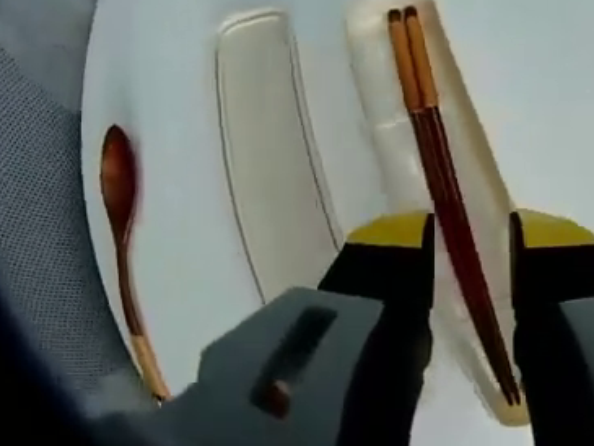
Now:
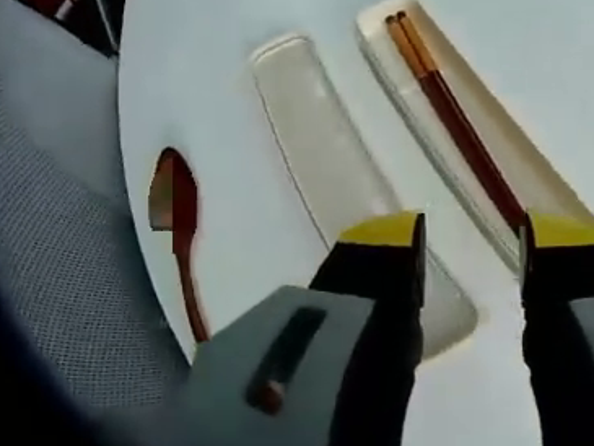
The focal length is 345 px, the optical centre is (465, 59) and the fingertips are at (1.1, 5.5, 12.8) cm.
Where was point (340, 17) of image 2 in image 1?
out of view
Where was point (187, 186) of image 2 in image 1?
[128, 176]
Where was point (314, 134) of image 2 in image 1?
[267, 148]
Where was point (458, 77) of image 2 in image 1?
[457, 112]
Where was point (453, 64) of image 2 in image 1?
[455, 94]
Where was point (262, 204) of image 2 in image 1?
[199, 217]
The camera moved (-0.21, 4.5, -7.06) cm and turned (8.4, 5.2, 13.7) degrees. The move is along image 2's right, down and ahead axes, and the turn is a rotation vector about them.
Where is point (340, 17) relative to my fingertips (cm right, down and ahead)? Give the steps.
Match in image 1: out of view, so can't triangulate
Depth by eye ≈ 27.2 cm
Right of the camera ≈ -10.4 cm
Down from the camera ≈ -3.5 cm
Offset = (right, down, depth) − fingertips = (-10.4, -3.5, 27.2) − (1.1, 5.5, 12.8) = (-11.5, -9.0, 14.4) cm
Between the fingers? no
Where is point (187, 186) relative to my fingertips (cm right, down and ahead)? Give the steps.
Match in image 1: (128, 176)
Lens distortion: too large to triangulate
Depth by eye ≈ 15.9 cm
Right of the camera ≈ -18.2 cm
Down from the camera ≈ 8.4 cm
Offset = (right, down, depth) − fingertips = (-18.2, 8.4, 15.9) − (1.1, 5.5, 12.8) = (-19.3, 2.9, 3.1) cm
Between the fingers? no
